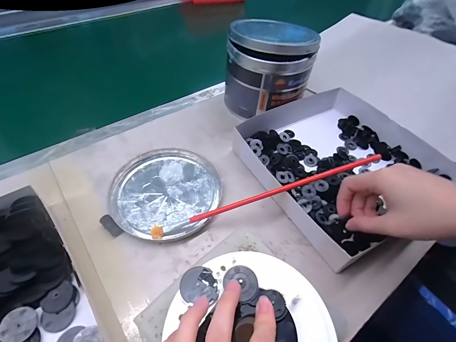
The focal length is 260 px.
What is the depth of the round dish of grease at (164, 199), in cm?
31.5
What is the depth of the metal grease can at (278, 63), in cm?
39.6
